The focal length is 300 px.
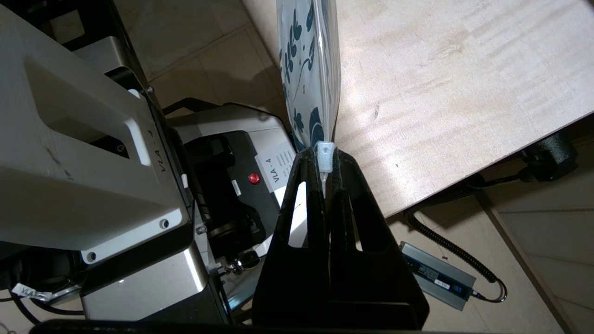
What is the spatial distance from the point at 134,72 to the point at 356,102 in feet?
1.148

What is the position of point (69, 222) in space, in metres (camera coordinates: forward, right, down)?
(0.266, -0.210, 0.051)

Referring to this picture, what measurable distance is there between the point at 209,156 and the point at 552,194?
82.1 cm

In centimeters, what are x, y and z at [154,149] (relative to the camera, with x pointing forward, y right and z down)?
(37.4, -18.5, -2.2)

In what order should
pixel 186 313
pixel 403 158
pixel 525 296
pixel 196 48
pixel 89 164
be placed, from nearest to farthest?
pixel 403 158, pixel 89 164, pixel 186 313, pixel 525 296, pixel 196 48

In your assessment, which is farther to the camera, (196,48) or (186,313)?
(196,48)

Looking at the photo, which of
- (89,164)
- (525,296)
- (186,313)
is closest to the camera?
(89,164)

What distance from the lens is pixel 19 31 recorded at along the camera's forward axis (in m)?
0.222

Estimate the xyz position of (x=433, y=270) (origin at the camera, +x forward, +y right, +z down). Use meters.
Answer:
(0.896, 0.398, 0.311)

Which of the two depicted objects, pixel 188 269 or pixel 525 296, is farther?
pixel 525 296

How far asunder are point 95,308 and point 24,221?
0.170 meters

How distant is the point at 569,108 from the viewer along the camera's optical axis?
20.6cm

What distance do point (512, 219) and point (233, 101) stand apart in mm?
964

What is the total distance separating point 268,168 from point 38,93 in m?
0.537

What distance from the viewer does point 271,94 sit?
1.093 meters

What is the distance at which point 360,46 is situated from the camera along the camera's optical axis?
230 mm

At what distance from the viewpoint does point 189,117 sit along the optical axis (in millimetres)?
830

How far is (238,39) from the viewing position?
1156 millimetres

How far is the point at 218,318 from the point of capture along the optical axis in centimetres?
33.8

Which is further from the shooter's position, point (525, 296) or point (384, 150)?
point (525, 296)

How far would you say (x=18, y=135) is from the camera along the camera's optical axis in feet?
0.588

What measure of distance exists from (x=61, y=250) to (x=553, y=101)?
525mm

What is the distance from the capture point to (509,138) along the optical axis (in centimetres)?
20.7
